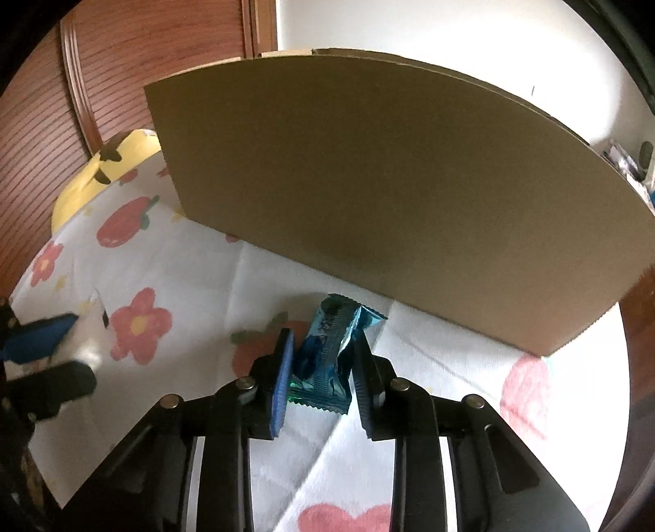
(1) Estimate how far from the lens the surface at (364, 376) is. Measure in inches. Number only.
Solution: 3.4
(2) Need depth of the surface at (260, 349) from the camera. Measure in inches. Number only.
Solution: 5.1
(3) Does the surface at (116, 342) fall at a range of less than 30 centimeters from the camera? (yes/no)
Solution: yes
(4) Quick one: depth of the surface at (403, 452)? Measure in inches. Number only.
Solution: 2.0
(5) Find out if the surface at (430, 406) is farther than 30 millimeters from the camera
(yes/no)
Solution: yes
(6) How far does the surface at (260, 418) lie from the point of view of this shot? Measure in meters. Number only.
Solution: 0.068
